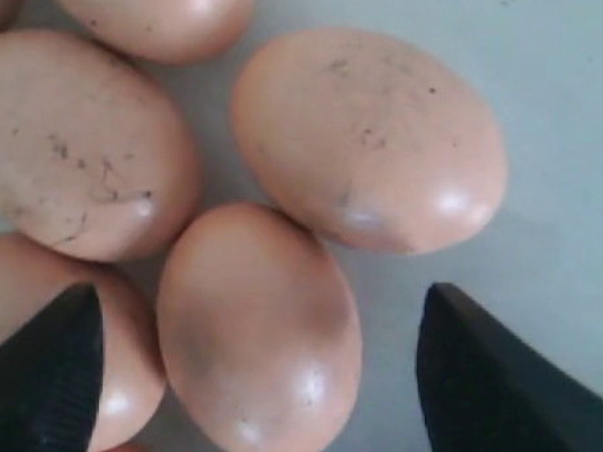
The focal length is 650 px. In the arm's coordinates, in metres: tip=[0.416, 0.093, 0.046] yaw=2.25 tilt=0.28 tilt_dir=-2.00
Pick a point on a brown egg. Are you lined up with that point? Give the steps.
Brown egg: at (260, 335)
Where the gripper would land: (265, 323)
Offset right in the image ≈ 0.000 m
Offset up in the image ≈ -0.002 m
Image right, in the arm's axes = (cos(yaw), sin(yaw)) = (cos(2.25), sin(2.25)) = (-0.628, 0.778)
Image up, in the arm's axes = (-sin(yaw), cos(yaw)) = (-0.778, -0.628)
Move = offset right × image right + offset up × image up = 0.000 × (-0.628, 0.778) + (-0.002) × (-0.778, -0.628) = (0.002, 0.001) m
New position = tip + move = (0.416, 0.093) + (0.002, 0.001) = (0.418, 0.094) m
Distance to move = √(0.002² + 0.001²) = 0.002 m
Lined up (within 0.02 m)? 0.002 < 0.02, so yes
